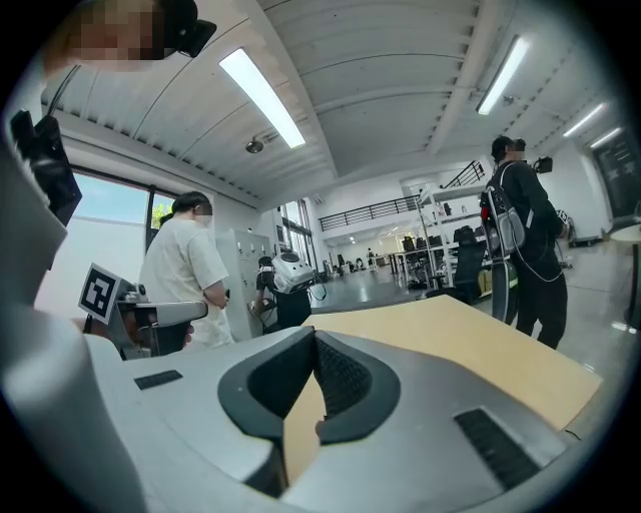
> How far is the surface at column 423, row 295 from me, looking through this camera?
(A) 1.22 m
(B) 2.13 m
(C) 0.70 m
B
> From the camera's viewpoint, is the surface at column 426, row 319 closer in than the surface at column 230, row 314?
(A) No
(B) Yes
B
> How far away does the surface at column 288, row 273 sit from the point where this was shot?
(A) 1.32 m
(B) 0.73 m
A
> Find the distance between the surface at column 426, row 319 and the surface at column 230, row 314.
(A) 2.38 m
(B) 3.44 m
A
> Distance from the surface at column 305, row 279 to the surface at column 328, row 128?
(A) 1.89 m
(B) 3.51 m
A
